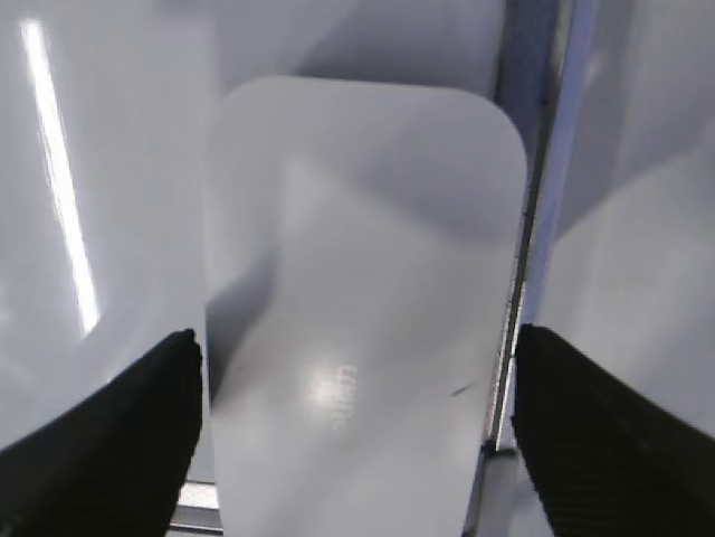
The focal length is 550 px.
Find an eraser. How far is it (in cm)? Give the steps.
Pixel: (358, 314)
Opposite edges: (209, 305), (503, 316)
Size in pixels = √((503 - 209)² + (316 - 305)²) = 294 px
Real size ≈ 5.8 cm
Depth = focal length × real size / size in pixels = 550 × 5.8 / 294 = 10.9 cm
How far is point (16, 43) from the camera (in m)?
0.124
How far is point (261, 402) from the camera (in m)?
0.118
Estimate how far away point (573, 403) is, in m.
0.090
